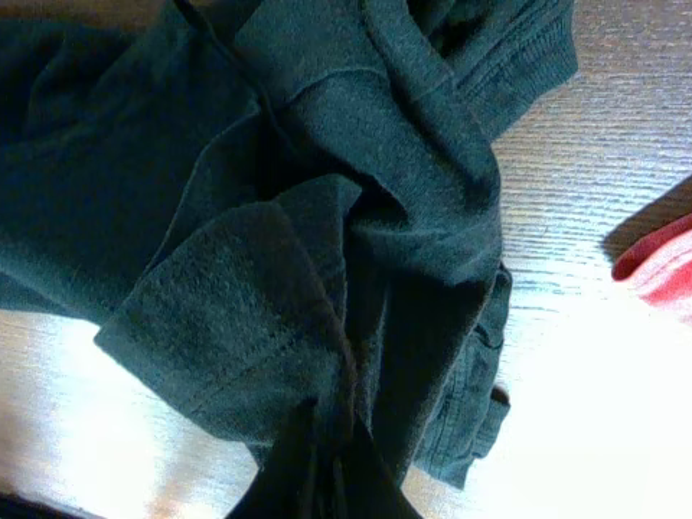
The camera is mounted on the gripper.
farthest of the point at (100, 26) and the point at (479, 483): point at (479, 483)
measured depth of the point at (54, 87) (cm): 20
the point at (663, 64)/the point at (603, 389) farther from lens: point at (603, 389)
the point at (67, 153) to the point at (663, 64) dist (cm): 23
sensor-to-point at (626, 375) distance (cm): 21
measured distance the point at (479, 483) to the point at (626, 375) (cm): 11
